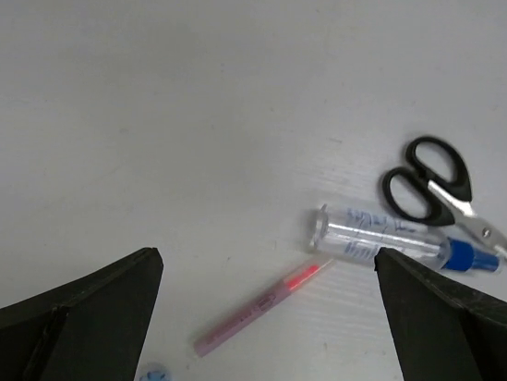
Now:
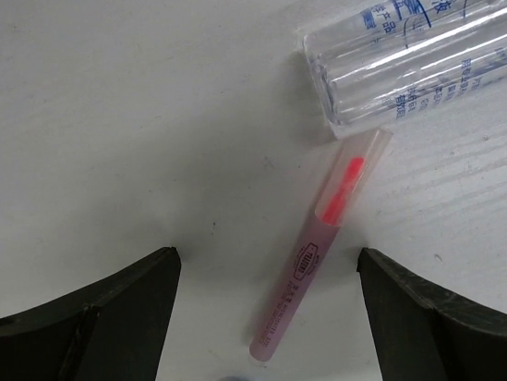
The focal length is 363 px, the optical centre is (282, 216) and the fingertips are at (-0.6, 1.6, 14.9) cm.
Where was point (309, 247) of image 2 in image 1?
[270, 295]
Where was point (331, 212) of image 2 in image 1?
[293, 283]
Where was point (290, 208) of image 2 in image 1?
[273, 271]
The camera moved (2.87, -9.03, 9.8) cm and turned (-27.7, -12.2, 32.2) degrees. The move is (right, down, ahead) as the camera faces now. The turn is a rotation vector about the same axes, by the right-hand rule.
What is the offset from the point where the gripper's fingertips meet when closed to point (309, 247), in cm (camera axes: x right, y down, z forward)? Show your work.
Match in image 1: (270, 295)
Lens distortion: small
Corrected for the turn = (270, 295) rotated by (27.7, 12.2, -32.2) degrees = (341, 96)
Disparity in y = 96 - 247 = -151 px
Pixels from centre = 96 - 216 = -120 px
Depth = (focal length * move down - pixels from centre * move ahead) / disparity = (363 * (-9.03) - (-120) * 9.8) / (-151) = (-3277.89 - (-1176)) / (-151) = -2101.89 / (-151) = 13.9 cm
Right of the camera = (x - centre x) * depth / focal length = (309 - 282) * 13.9 / 363 = 1.0 cm
Down from the camera = (y - centre y) * depth / focal length = (247 - 216) * 13.9 / 363 = 1.2 cm
Offset = (right, down, depth) - fingertips = (1.0, 1.2, 13.9) - (-0.6, 1.6, 14.9) = (1.6, -0.4, -1.0) cm
Between the fingers? maybe
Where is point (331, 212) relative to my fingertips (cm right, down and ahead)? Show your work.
Match in image 1: (293, 283)
Lens distortion: small
Corrected for the turn = (293, 283) rotated by (27.7, 12.2, -32.2) degrees = (357, 71)
Disparity in y = 71 - 212 = -141 px
Pixels from centre = 71 - 216 = -145 px
Depth = (focal length * move down - pixels from centre * move ahead) / disparity = (363 * (-9.03) - (-145) * 9.8) / (-141) = (-3277.89 - (-1421)) / (-141) = -1856.89 / (-141) = 13.2 cm
Right of the camera = (x - centre x) * depth / focal length = (331 - 282) * 13.2 / 363 = 1.8 cm
Down from the camera = (y - centre y) * depth / focal length = (212 - 216) * 13.2 / 363 = -0.1 cm
Offset = (right, down, depth) - fingertips = (1.8, -0.1, 13.2) - (-0.6, 1.6, 14.9) = (2.4, -1.7, -1.7) cm
Between the fingers? no
